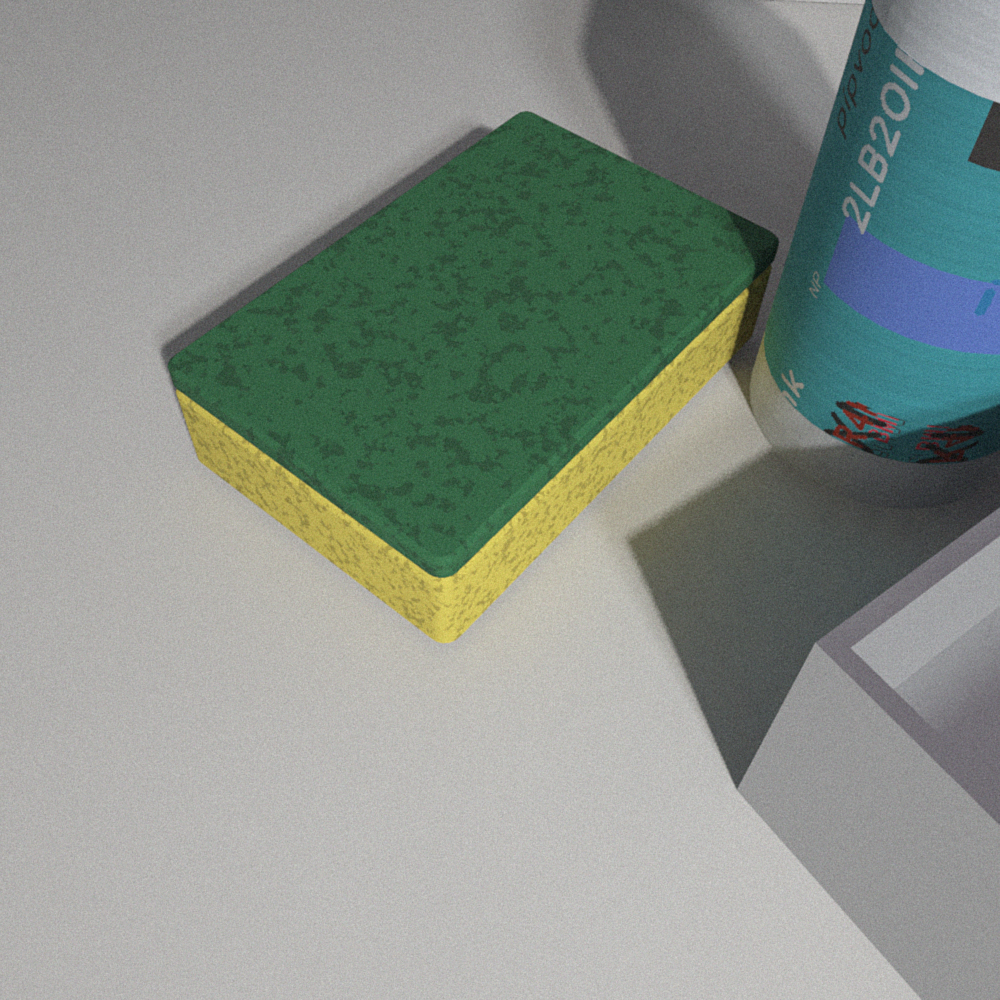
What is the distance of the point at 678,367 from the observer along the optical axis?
21.5 cm

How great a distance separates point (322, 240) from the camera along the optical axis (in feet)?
0.873

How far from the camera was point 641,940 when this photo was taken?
0.554 ft

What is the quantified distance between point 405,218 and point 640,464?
0.072 m

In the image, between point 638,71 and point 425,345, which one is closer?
point 425,345

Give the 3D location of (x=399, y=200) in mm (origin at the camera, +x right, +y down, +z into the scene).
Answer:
(-22, -64, 230)

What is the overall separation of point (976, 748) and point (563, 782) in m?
0.072

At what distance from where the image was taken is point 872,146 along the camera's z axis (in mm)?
170

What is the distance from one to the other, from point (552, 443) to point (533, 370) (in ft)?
0.059

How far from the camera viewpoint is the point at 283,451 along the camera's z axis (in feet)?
0.620

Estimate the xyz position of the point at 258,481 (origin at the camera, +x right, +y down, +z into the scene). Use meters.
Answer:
(-0.047, -0.004, 0.206)

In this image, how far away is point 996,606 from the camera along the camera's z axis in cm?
20.2

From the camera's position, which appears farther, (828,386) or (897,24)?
(828,386)

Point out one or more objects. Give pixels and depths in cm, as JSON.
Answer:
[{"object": "sponge", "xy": [474, 364], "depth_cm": 20.2}]

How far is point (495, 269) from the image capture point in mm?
217

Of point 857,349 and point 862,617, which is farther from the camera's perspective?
point 857,349

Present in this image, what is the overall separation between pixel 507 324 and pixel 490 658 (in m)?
0.064

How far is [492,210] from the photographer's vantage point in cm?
22.8
